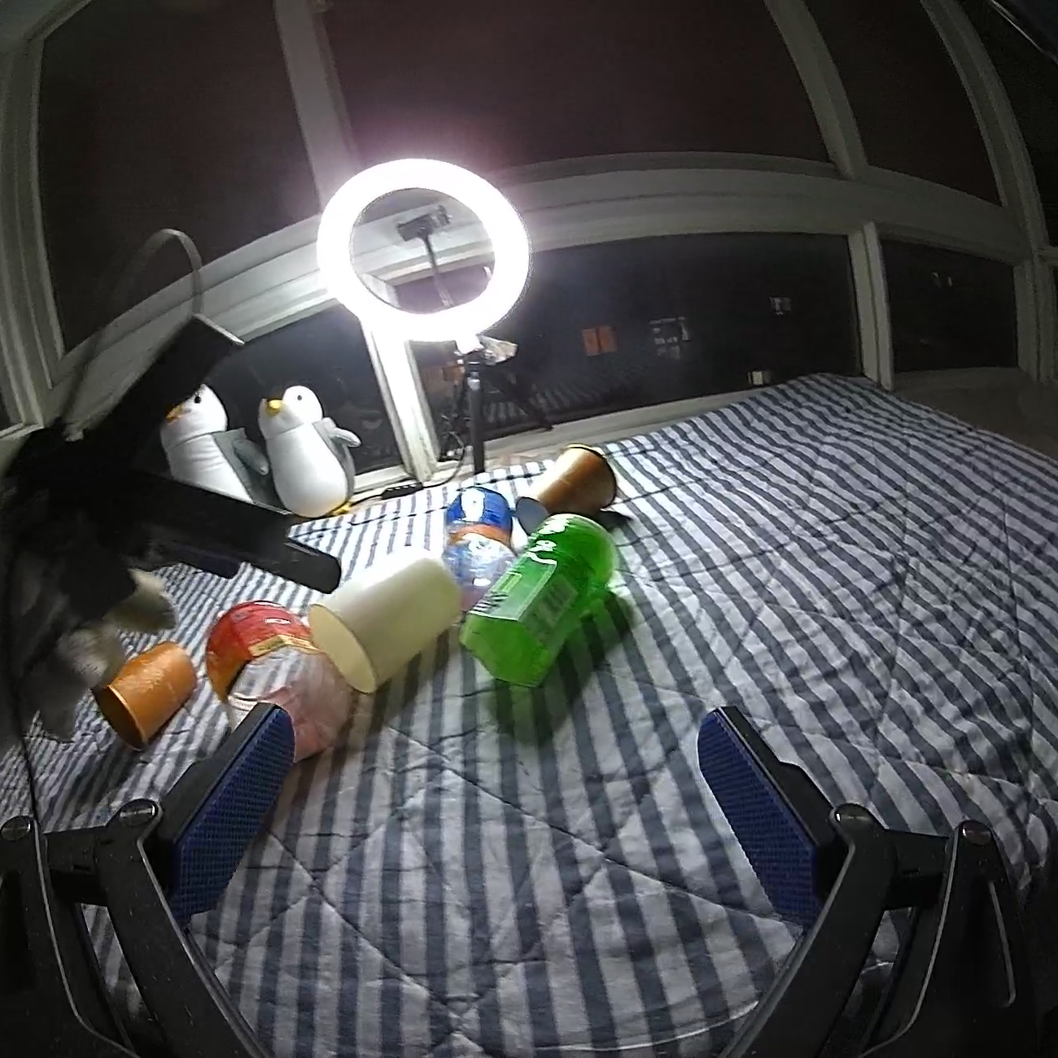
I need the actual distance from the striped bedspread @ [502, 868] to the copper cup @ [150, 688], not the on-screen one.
Roughly 31.4 cm.

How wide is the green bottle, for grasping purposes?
5.7 cm, roughly.

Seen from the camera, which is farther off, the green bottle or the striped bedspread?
Looks like the green bottle.

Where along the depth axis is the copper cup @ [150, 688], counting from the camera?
Approximately 33.1 cm.

